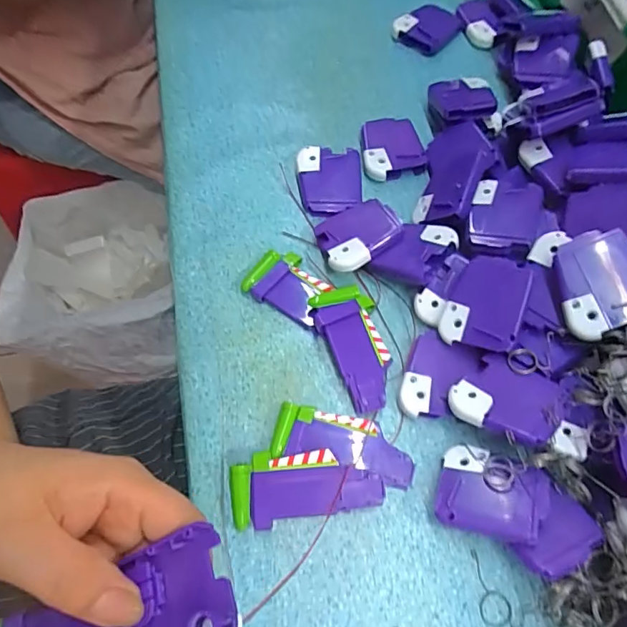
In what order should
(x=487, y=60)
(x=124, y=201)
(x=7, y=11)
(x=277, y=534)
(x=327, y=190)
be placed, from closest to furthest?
(x=277, y=534), (x=327, y=190), (x=487, y=60), (x=7, y=11), (x=124, y=201)

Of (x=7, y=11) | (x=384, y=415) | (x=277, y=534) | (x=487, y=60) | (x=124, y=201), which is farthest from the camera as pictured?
(x=124, y=201)

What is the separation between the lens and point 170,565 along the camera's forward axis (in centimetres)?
20.7

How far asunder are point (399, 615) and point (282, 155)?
35.2 centimetres

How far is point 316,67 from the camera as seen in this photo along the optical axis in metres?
0.481

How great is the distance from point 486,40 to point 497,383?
352mm

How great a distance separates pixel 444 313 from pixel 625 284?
0.359 ft

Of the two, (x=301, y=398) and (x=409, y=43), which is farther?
(x=409, y=43)

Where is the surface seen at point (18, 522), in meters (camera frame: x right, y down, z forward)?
(-0.114, 0.083, 0.196)

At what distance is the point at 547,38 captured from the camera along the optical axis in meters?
0.420

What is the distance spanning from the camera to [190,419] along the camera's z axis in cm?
32.1

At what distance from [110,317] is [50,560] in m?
0.574

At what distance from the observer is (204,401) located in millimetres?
326

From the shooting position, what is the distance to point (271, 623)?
26.5 centimetres

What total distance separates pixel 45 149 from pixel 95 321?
273 millimetres

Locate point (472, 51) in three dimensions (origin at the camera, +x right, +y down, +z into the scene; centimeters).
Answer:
(15.4, -24.9, 47.2)

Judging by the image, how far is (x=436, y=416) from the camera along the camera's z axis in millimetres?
309

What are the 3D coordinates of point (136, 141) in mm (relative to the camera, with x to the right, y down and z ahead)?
(-246, -239, 730)

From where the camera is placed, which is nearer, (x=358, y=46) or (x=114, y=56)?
(x=358, y=46)

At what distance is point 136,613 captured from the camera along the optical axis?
0.194 m

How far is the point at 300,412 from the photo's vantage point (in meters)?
0.309

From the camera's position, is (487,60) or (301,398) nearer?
(301,398)

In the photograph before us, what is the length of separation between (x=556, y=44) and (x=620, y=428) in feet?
1.137
